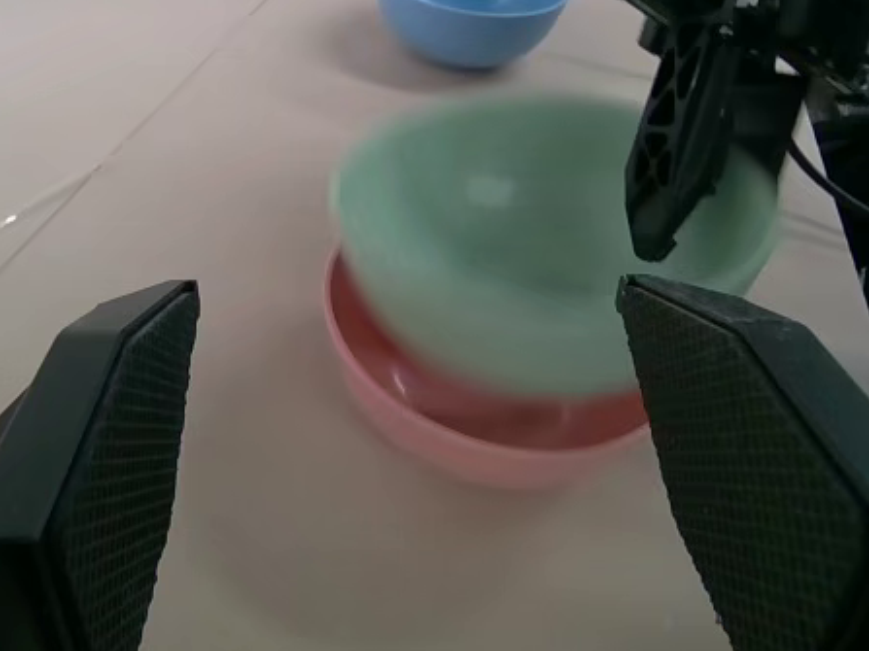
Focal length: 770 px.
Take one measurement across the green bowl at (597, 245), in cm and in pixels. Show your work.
Physical size ~ 12.9 cm
Edges: (343, 245), (772, 245)
Size in the image = 772 - 343 = 429 px
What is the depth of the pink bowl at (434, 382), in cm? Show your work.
Physical size ~ 9.1 cm
Edges: (330, 334), (602, 460)
Size in the image = sqrt((602 - 330)**2 + (460 - 334)**2) = 300 px
Depth = focal length * physical size / size in the image = 770 * 9.1 / 300 = 23.4 cm
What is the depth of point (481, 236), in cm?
31.2
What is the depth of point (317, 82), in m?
0.495
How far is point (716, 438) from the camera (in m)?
0.077
